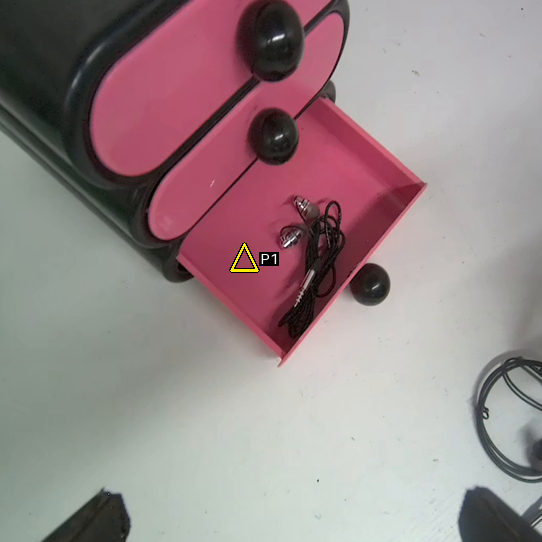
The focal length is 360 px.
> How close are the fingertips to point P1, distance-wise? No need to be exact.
9 inches
